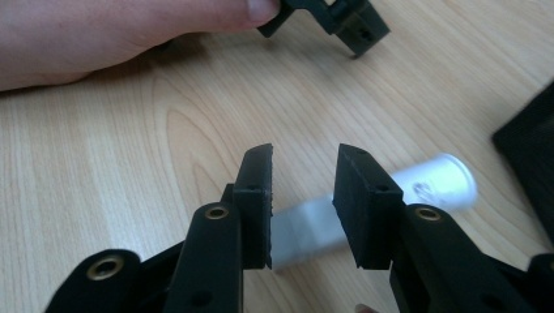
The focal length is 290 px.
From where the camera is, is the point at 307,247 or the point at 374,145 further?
the point at 374,145

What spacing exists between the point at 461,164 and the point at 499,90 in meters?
0.094

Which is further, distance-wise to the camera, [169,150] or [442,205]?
[169,150]

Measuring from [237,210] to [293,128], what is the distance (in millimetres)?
92

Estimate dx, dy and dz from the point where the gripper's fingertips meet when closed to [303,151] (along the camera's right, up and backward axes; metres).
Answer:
(0.005, 0.009, -0.036)

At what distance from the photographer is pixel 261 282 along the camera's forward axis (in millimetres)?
117

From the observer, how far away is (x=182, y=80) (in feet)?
0.562

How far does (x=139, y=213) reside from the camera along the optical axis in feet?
0.426

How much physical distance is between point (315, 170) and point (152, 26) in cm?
10.2

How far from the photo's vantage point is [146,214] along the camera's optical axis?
129 mm

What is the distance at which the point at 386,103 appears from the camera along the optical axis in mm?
167

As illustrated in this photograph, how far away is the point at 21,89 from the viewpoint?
0.164 m

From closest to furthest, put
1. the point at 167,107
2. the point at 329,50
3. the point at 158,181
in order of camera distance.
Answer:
1. the point at 158,181
2. the point at 167,107
3. the point at 329,50

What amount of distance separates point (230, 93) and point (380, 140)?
89 millimetres

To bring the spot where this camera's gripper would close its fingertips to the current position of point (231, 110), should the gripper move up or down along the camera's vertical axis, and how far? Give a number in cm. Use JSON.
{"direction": "up", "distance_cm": 3.3}

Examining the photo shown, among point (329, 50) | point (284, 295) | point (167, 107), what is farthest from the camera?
point (329, 50)

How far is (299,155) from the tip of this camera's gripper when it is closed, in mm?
36

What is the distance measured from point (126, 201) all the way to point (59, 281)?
3.9cm

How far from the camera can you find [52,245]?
12.1 cm

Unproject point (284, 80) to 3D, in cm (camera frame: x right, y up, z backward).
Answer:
(0.5, 4.6, -17.4)

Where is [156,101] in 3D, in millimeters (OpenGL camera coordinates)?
(-69, 32, -163)

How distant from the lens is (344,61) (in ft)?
0.602

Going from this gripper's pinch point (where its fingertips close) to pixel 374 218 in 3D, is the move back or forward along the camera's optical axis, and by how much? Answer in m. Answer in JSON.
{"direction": "back", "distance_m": 0.039}

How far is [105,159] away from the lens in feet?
0.469

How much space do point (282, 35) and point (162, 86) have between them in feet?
0.287

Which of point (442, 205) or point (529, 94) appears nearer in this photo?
point (442, 205)

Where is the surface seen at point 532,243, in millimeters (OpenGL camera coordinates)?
(117, -40, -129)
